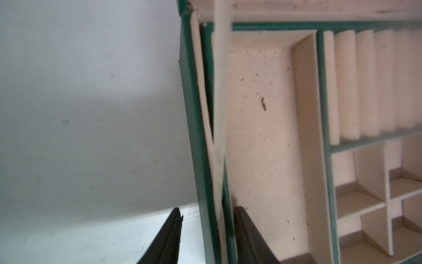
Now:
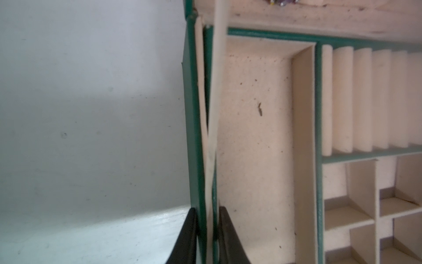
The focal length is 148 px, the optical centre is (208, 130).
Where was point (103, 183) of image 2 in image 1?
[106, 174]
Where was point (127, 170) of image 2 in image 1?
[128, 162]
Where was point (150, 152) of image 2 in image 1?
[151, 144]
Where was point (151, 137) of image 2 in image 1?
[152, 130]
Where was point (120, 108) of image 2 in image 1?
[120, 102]
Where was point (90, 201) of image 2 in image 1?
[94, 192]
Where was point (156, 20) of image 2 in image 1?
[153, 13]
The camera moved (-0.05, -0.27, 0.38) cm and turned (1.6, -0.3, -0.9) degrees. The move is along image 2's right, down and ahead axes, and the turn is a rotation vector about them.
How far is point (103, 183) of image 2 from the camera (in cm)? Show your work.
Same point in image 1: (106, 174)
Lens distortion: small
With the camera's turn undone = (106, 174) rotated by (-1.6, 0.3, 0.9) degrees = (106, 177)
Parallax in y = 177 − 183 = -6 px, too small to triangulate
Depth ≈ 11.3 cm
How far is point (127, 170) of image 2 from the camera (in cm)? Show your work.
Same point in image 1: (128, 162)
Lens distortion: small
With the camera's turn undone = (128, 162) rotated by (-1.6, 0.3, 0.9) degrees = (128, 165)
Parallax in y = 165 − 170 = -5 px, too small to triangulate
Depth ≈ 11.6 cm
